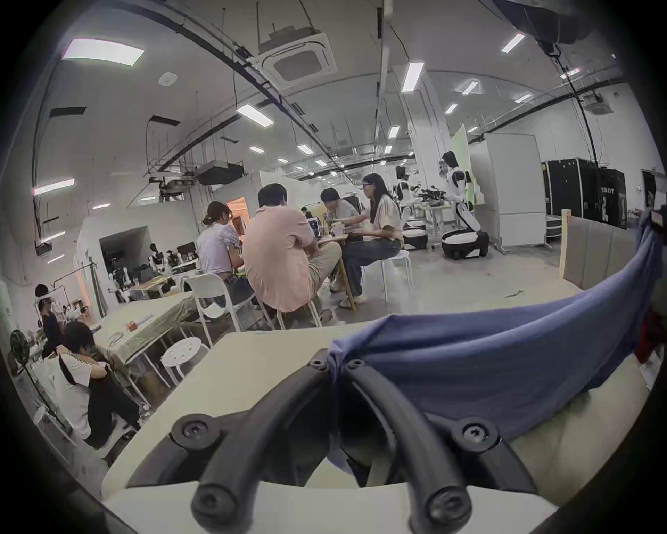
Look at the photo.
Operator: If you stretched a string from pixel 289,128 straight to pixel 199,140, how long would it be, in meters? Round it. Tell me briefly.
Robot: My estimate is 3.2 m.
Operator: Check which of pixel 205,238 and pixel 442,261 is farther from the camera. Tell me briefly.
Robot: That's pixel 442,261.
Operator: How far does pixel 325,298 lie from the point of view of this shot, in meters? Round it. Tell me briefly.
Robot: That's 2.3 m.
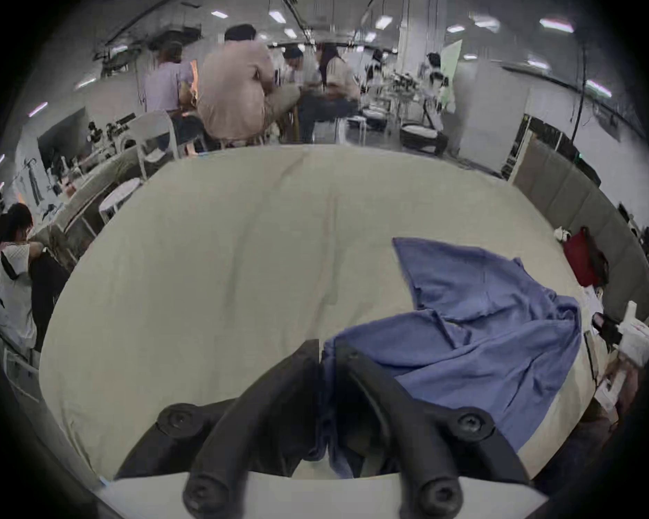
Operator: If you stretched a string from pixel 338,319 straight to pixel 442,235, how long would it be, in meters? Round it. Tell me briefly.
Robot: My estimate is 0.3 m.
Operator: Check which of pixel 295,169 and pixel 313,247 is farther from the camera. Tell me briefly.
Robot: That's pixel 295,169.
Operator: How far does pixel 410,119 lie from the point of view of this shot, in meters? Round it. Tell me briefly.
Robot: That's 2.6 m.
